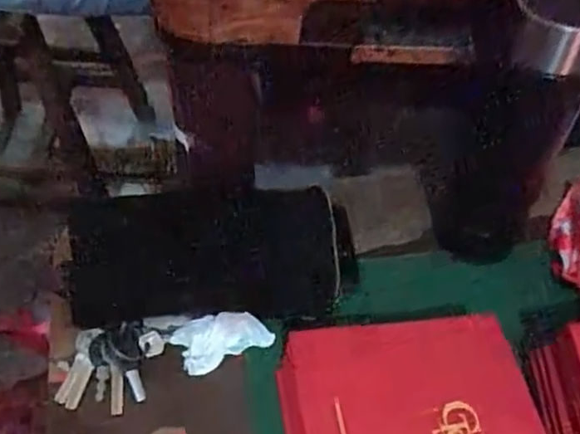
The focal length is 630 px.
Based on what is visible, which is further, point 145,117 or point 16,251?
point 145,117

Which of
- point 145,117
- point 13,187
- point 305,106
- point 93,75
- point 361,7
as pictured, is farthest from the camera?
point 145,117

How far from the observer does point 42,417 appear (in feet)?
1.325

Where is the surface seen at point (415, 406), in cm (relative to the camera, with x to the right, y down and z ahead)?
(7.4, 11.2, 37.2)

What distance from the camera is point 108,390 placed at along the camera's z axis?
42.0cm

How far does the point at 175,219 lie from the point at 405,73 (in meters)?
0.256

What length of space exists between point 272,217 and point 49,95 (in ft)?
2.386

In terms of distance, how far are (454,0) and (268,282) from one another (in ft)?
1.008

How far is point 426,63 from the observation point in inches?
17.15

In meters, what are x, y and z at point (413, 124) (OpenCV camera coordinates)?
(0.092, -0.069, 0.471)

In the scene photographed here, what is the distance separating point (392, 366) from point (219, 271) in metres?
0.252

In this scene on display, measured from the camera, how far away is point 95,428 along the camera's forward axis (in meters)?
0.408

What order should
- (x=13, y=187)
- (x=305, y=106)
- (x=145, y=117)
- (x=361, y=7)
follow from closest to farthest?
(x=361, y=7) → (x=305, y=106) → (x=13, y=187) → (x=145, y=117)

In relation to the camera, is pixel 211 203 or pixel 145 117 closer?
pixel 211 203

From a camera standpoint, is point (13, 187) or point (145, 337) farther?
point (13, 187)

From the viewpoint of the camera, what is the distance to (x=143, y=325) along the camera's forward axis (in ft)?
1.448

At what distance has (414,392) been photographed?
376 millimetres

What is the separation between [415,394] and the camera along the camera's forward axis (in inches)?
14.77

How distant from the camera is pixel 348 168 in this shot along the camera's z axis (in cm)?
50.5

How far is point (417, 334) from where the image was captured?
0.396 meters

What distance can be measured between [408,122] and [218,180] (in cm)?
17.3

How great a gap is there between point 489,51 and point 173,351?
0.298 meters

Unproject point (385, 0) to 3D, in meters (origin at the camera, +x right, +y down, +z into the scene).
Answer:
(0.060, -0.137, 0.398)
